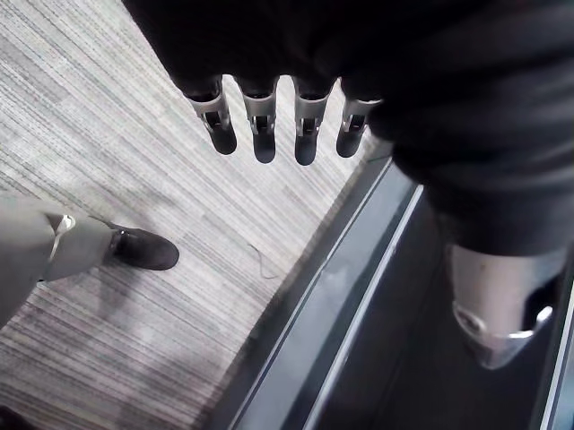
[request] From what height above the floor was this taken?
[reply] 59.4 cm.
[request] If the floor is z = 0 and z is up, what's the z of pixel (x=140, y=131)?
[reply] 0.0 cm.
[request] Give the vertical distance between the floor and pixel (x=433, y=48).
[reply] 56.7 cm.
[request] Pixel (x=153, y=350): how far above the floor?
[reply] 0.0 cm.
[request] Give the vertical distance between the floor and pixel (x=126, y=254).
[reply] 3.8 cm.
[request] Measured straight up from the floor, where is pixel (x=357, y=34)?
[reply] 55.6 cm.
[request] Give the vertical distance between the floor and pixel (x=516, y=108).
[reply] 57.3 cm.
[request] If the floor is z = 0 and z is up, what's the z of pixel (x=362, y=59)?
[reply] 55.3 cm.
